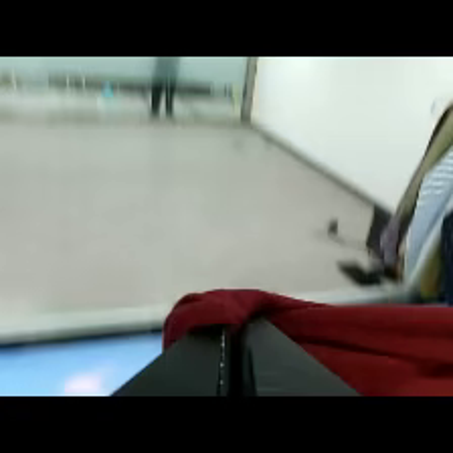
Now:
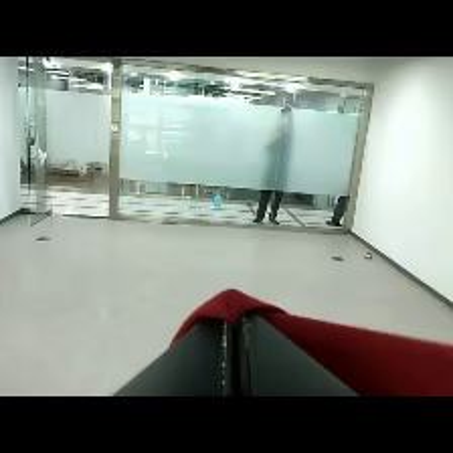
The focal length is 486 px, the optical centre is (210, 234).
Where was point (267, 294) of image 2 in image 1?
[170, 189]
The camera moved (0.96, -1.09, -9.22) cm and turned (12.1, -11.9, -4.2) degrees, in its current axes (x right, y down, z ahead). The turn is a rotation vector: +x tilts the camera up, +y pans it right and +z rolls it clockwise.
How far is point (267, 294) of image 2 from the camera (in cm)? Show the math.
In image 1: (170, 189)
Lens distortion: small
Corrected for the turn = (170, 189) rotated by (-12.1, 11.9, 4.2) degrees = (271, 293)
Shift in x = 271 − 267 = 4 px, too small to triangulate
Depth ≈ 232.1 cm
